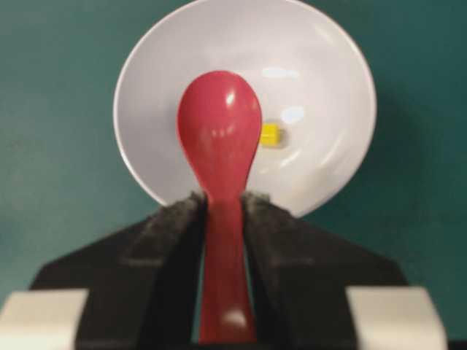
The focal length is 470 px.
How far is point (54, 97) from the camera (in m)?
0.35
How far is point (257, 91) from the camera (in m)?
0.33
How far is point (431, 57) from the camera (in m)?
0.34
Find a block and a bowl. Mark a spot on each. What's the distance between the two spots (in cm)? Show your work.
Block: pixel (271, 135), depth ≈ 31.0 cm
Bowl: pixel (321, 88), depth ≈ 31.8 cm
Offset across the image ≈ 4.7 cm
Depth offset = 31.8 − 31.0 = 0.8 cm
Distance = √(offset across the image² + depth offset²) = √(4.7² + 0.8²) = 4.8 cm
